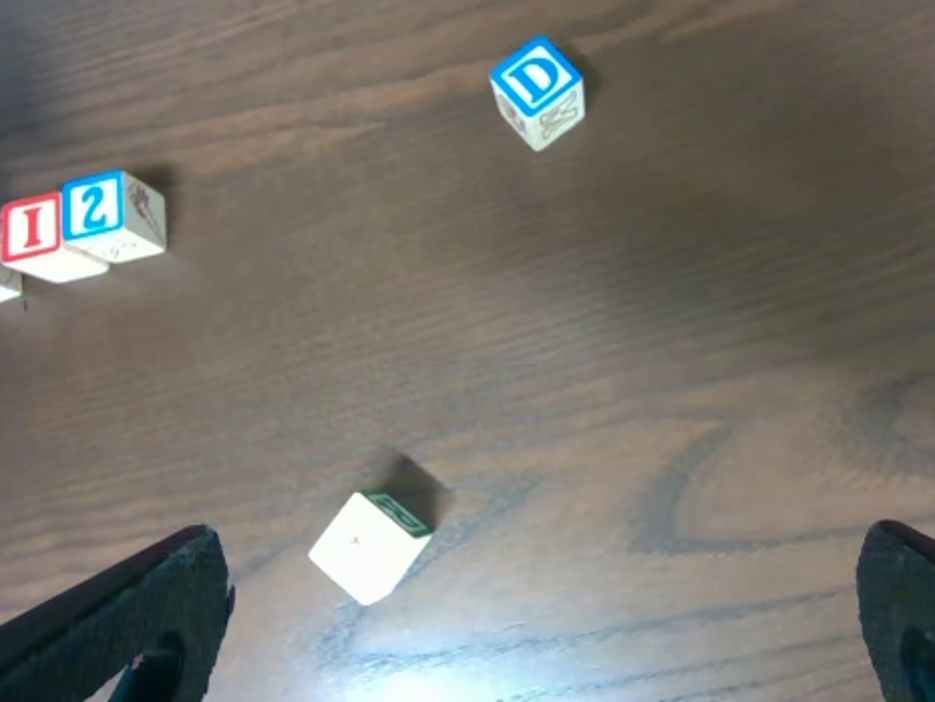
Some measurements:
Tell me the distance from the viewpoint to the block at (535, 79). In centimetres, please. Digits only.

28

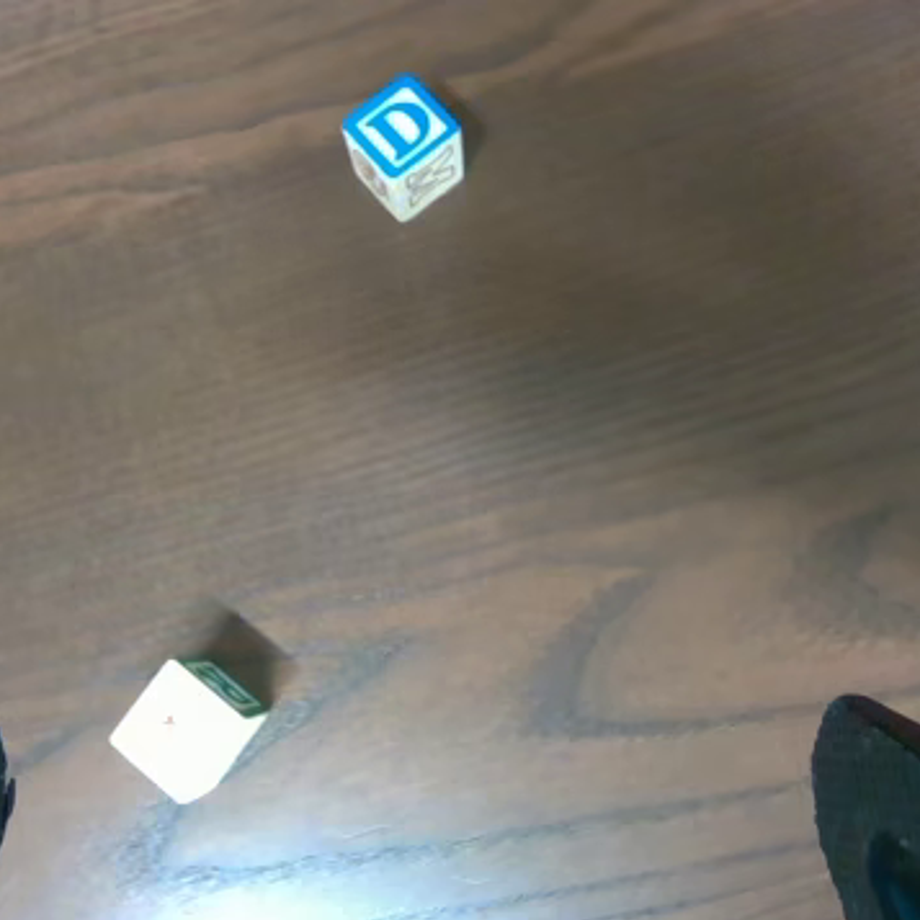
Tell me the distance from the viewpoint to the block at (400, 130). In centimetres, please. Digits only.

28

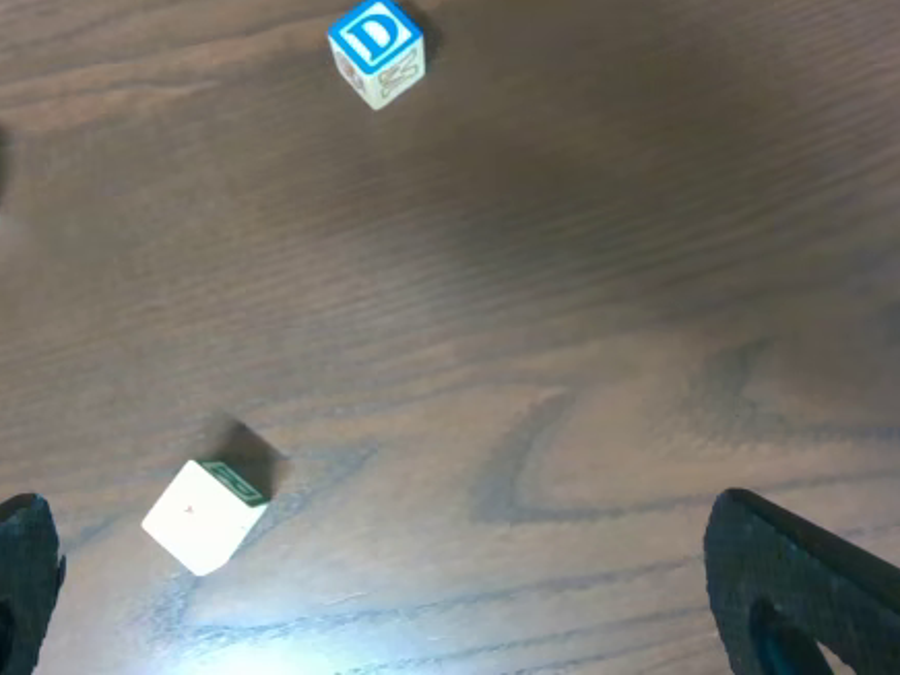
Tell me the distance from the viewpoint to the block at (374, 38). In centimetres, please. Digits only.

28

